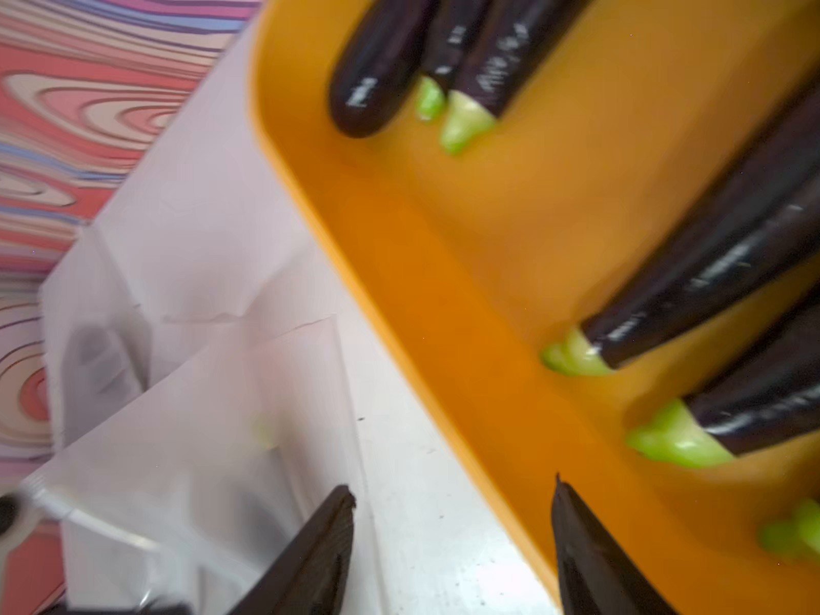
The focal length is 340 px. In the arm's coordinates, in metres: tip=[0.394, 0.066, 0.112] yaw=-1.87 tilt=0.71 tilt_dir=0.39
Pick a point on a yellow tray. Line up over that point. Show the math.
Yellow tray: at (483, 246)
Where the gripper would land: (497, 466)
Gap right in the image ≈ -0.032 m
Gap up in the image ≈ 0.088 m
Image right, in the arm's axes = (cos(yaw), sin(yaw)) = (cos(-1.87), sin(-1.87)) = (-0.295, -0.956)
Image up, in the arm's axes = (-sin(yaw), cos(yaw)) = (0.956, -0.295)
Move = gap right · image right + gap up · image up = -0.032 · (-0.295, -0.956) + 0.088 · (0.956, -0.295) = (0.094, 0.005) m
New position = tip + move = (0.394, 0.066) + (0.094, 0.005) = (0.488, 0.071) m
Length of the move = √(0.094² + 0.005²) = 0.094 m
Lined up already (within 0.02 m)? 0.094 ≥ 0.02, so no
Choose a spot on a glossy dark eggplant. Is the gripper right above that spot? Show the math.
Glossy dark eggplant: at (524, 28)
Where the gripper would land: (497, 466)
Gap right in the image ≈ 0.002 m
Gap up in the image ≈ 0.173 m
Image right, in the arm's axes = (cos(yaw), sin(yaw)) = (cos(-1.87), sin(-1.87)) = (-0.295, -0.956)
Image up, in the arm's axes = (-sin(yaw), cos(yaw)) = (0.956, -0.295)
Move = gap right · image right + gap up · image up = 0.002 · (-0.295, -0.956) + 0.173 · (0.956, -0.295) = (0.165, -0.053) m
New position = tip + move = (0.394, 0.066) + (0.165, -0.053) = (0.559, 0.013) m
Length of the move = √(0.165² + (-0.053)²) = 0.173 m
Lined up (within 0.02 m)? 0.173 ≥ 0.02, so no
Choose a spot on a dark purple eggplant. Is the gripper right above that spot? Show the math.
Dark purple eggplant: at (377, 65)
Where the gripper would land: (497, 466)
Gap right in the image ≈ -0.084 m
Gap up in the image ≈ 0.185 m
Image right, in the arm's axes = (cos(yaw), sin(yaw)) = (cos(-1.87), sin(-1.87)) = (-0.295, -0.956)
Image up, in the arm's axes = (-sin(yaw), cos(yaw)) = (0.956, -0.295)
Move = gap right · image right + gap up · image up = -0.084 · (-0.295, -0.956) + 0.185 · (0.956, -0.295) = (0.202, 0.026) m
New position = tip + move = (0.394, 0.066) + (0.202, 0.026) = (0.596, 0.092) m
Length of the move = √(0.202² + 0.026²) = 0.204 m
Lined up (within 0.02 m)? 0.204 ≥ 0.02, so no
